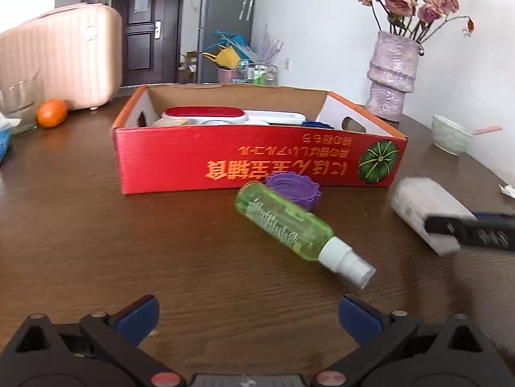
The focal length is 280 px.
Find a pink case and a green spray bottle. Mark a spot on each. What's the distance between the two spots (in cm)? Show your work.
Pink case: pixel (59, 58), depth: about 39.9 cm
Green spray bottle: pixel (288, 224), depth: about 22.0 cm
Offset across the image: about 54.0 cm
Depth offset = 39.9 - 22.0 = 17.9 cm
Distance = sqrt(offset across the image^2 + depth offset^2) = sqrt(54.0^2 + 17.9^2) = 56.9 cm
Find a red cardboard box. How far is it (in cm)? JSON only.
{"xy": [251, 162], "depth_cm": 27.4}
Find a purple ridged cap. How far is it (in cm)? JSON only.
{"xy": [295, 190], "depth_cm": 26.2}
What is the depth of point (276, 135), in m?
0.259
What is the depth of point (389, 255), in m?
0.234
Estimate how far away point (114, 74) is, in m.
0.489
